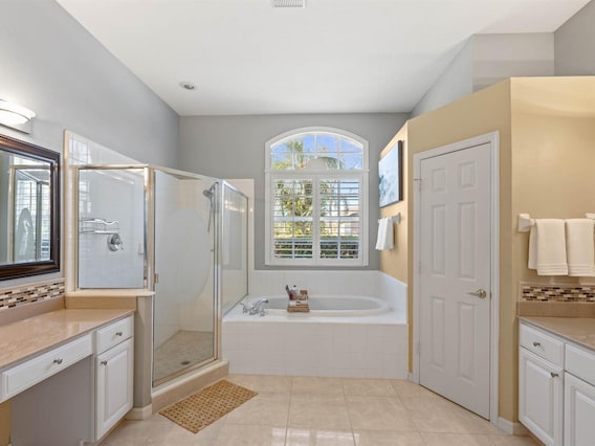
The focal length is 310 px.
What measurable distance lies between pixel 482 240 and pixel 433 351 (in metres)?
1.06

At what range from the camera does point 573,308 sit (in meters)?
2.10

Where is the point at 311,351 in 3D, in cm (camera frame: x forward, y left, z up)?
(294, -13, -121)

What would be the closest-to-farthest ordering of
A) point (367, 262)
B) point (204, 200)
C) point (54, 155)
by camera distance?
point (54, 155)
point (204, 200)
point (367, 262)

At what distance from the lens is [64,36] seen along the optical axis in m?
2.20

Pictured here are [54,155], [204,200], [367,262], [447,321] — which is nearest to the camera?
[54,155]

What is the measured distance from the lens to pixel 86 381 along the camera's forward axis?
1.82 metres

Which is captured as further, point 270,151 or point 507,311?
point 270,151

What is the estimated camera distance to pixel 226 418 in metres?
2.28

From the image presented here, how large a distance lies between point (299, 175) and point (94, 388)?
3.18 meters

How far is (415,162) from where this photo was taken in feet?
9.26

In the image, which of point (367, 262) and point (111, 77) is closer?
point (111, 77)

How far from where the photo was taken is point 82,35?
93.7 inches

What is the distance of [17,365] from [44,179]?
1236 mm

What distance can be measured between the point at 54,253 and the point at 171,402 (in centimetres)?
143

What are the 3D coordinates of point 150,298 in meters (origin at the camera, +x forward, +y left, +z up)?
(2.31, 1.10, -0.57)

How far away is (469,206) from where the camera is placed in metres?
2.40

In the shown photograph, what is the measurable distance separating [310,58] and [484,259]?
7.29 feet

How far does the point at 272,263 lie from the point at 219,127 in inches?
79.6

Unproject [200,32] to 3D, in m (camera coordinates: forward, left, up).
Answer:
(2.48, 0.78, 1.53)

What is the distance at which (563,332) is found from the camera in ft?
5.76

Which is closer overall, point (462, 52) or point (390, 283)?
point (462, 52)

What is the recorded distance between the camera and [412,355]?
2.85 metres
